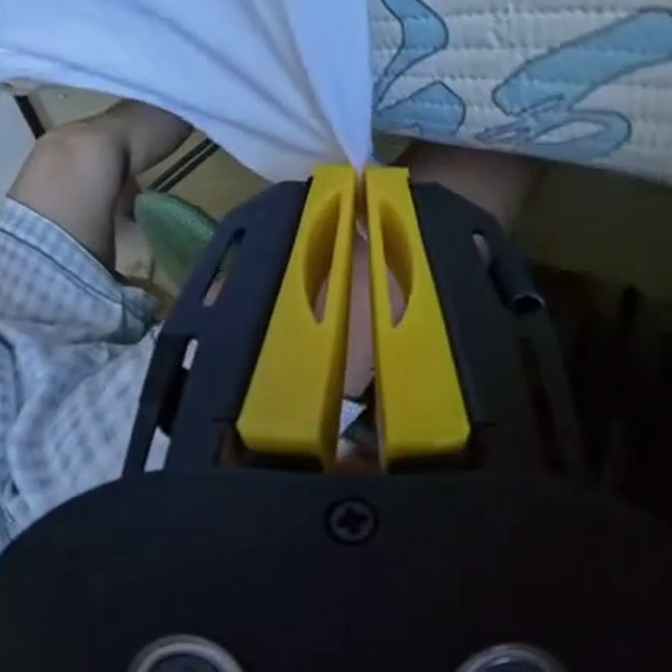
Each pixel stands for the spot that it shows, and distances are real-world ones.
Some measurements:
Give me the direct distance from the point at (134, 328) to the point at (437, 73). Answer: 0.478 m
How far off is the point at (431, 365) from whoever took this picture? Answer: 0.075 m
How far is it from the point at (431, 365) over to the point at (213, 325)? Answer: 0.039 m
How much deeper does the point at (638, 90) sit in the image than the point at (407, 376)? Answer: 0.043 m
depth from camera for the point at (134, 328) Answer: 0.524 m
